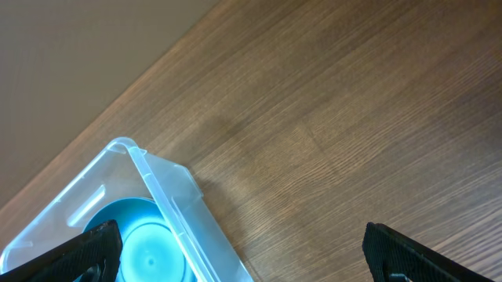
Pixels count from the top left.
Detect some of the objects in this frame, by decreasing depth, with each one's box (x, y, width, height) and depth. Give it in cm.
teal bowl: [83, 197, 113, 85]; 38.1 cm
clear plastic bin: [0, 137, 253, 145]; 35.1 cm

